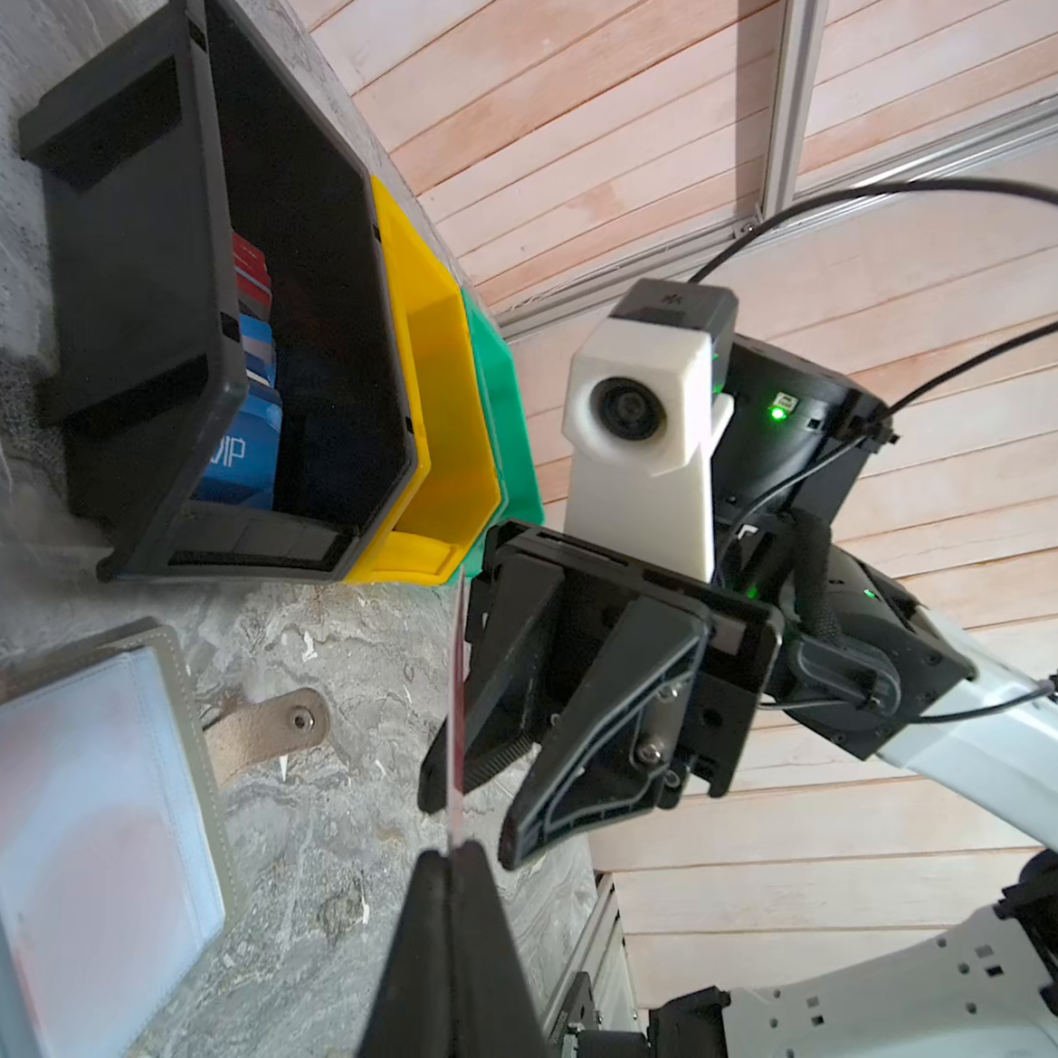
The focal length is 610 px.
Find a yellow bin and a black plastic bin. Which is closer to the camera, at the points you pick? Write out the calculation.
Yellow bin: pixel (439, 517), depth ≈ 39.0 cm
Black plastic bin: pixel (179, 143), depth ≈ 18.5 cm
Depths: 18.5 < 39.0
Closer to the camera: black plastic bin
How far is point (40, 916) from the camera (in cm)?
15.3
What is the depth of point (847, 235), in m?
0.769
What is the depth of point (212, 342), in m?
0.165
